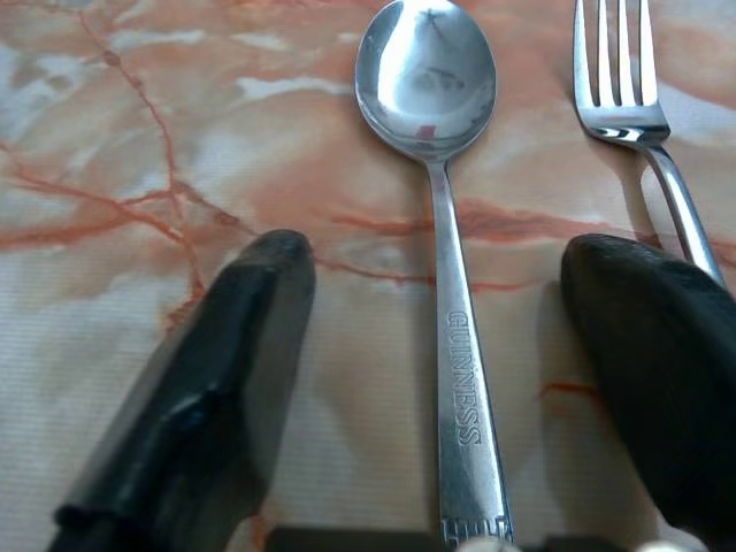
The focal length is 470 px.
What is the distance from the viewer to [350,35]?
0.170 metres

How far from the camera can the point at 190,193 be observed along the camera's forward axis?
125 millimetres

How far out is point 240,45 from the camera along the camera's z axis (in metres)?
0.173

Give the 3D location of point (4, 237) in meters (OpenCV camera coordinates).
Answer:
(-0.094, -0.008, 0.119)

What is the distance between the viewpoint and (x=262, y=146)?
0.442ft

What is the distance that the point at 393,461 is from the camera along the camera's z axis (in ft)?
0.278

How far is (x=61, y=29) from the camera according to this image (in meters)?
0.182

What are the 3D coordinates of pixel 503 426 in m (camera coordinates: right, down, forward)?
(0.026, 0.030, 0.087)

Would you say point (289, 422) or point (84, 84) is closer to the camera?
point (289, 422)

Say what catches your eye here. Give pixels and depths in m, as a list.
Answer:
- spoon (443, 230): 0.109 m
- fork (639, 115): 0.129 m

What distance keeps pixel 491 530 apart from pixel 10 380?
9.8 centimetres

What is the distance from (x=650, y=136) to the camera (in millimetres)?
124

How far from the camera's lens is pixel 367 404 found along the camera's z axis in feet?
0.298

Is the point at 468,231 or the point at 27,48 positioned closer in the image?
the point at 468,231

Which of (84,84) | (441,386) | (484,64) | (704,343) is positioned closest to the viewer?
(704,343)

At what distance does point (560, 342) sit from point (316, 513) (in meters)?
0.059

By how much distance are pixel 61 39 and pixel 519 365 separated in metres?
0.202

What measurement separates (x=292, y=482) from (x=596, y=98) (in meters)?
0.132
